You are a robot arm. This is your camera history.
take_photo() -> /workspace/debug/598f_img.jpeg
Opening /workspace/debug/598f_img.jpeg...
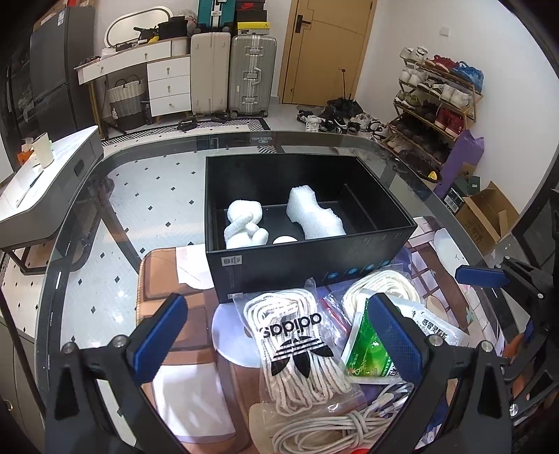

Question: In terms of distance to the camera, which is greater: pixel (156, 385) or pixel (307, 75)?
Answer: Pixel (307, 75).

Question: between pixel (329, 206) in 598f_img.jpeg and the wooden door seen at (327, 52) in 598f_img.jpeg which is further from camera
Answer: The wooden door seen at (327, 52) in 598f_img.jpeg.

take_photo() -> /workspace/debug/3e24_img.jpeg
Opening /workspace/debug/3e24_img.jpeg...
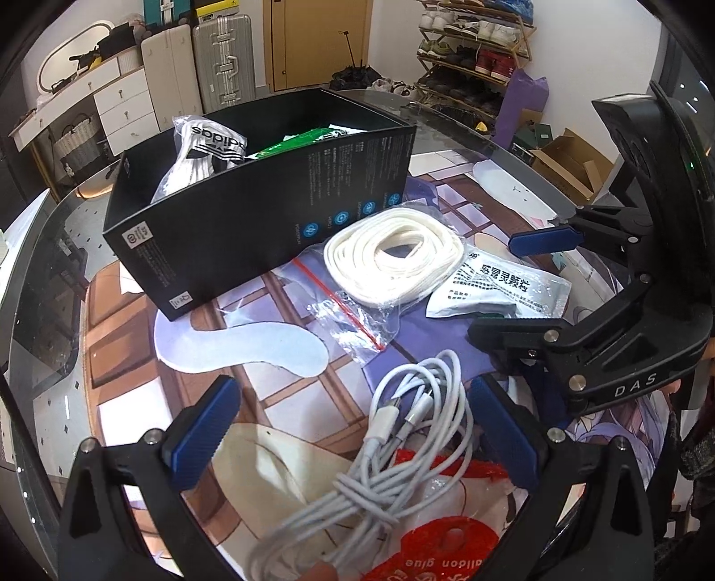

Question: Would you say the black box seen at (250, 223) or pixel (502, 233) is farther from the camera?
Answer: Pixel (502, 233).

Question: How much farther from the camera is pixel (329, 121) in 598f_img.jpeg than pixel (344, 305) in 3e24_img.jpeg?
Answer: 1430 millimeters.

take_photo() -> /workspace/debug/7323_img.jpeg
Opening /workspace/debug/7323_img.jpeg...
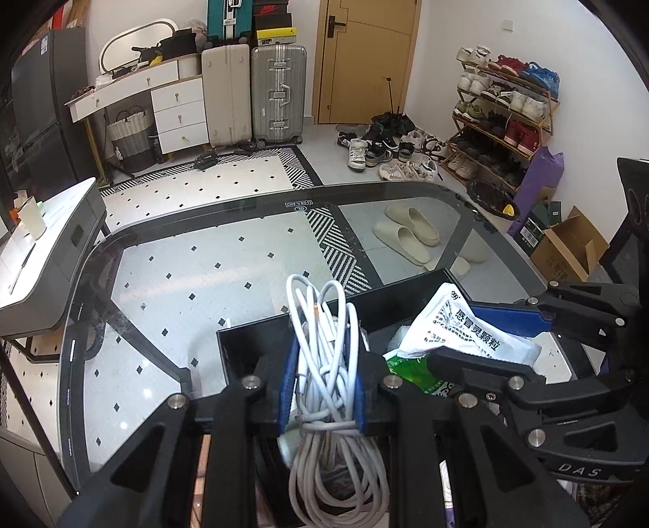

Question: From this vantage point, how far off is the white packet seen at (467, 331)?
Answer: 120 millimeters.

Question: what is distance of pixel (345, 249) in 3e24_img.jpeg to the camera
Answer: 158 millimeters.

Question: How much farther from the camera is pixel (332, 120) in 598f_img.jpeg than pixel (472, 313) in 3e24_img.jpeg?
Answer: 1428 millimeters.

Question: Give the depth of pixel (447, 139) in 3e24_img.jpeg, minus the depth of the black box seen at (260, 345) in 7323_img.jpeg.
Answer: 158 millimeters.

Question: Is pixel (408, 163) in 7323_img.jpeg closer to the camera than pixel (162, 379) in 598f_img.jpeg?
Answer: No.

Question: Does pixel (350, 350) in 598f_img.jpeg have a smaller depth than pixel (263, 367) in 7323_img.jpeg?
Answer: No.

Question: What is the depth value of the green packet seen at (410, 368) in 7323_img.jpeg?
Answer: 149 millimeters.

